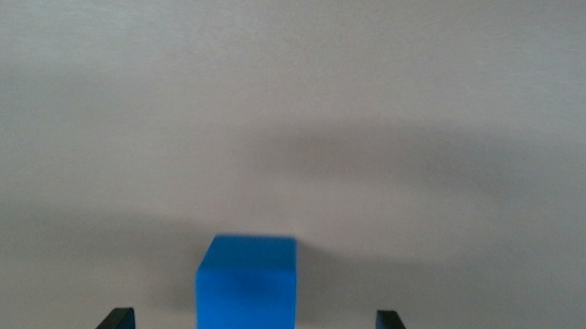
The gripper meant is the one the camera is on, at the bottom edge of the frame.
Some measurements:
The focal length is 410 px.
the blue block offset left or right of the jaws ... Left by 0.009 metres
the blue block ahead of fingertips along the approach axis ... 0.042 metres
